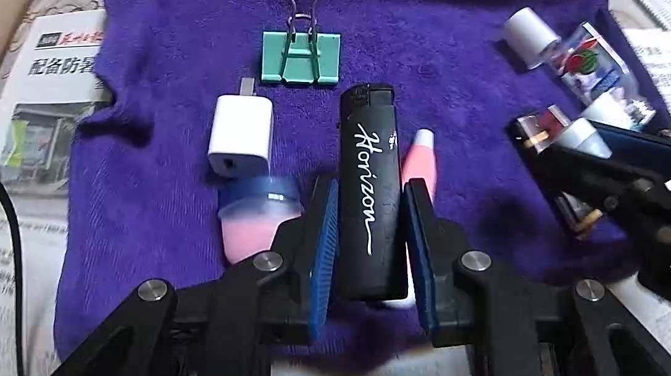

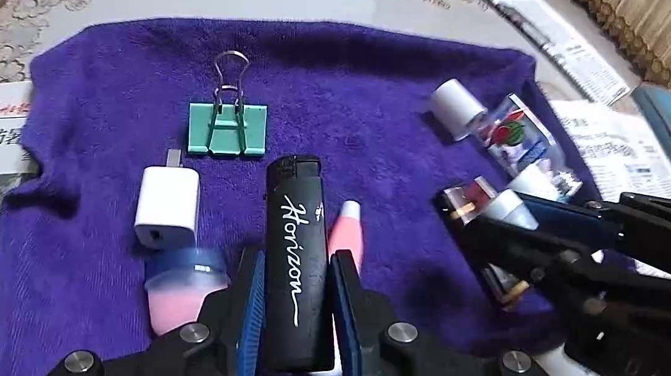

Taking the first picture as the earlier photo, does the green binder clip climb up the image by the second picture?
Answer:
no
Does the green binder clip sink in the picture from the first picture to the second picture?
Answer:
yes
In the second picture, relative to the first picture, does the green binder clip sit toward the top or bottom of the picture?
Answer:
bottom
